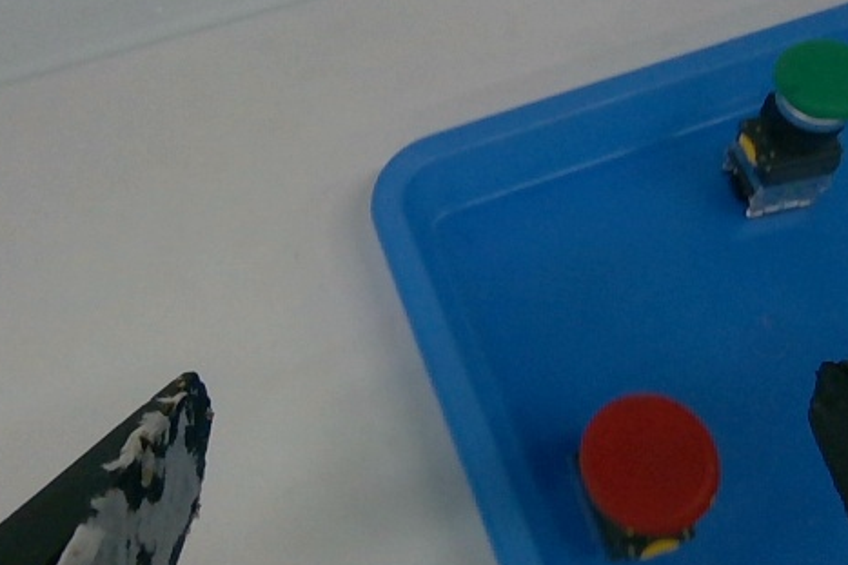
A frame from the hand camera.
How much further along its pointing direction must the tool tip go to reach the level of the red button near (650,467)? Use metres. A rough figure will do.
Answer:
About 0.07 metres
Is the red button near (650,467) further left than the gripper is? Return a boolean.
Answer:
False
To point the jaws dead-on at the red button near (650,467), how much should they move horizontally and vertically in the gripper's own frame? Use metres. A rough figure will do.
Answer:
0.05 metres right, 0.09 metres down
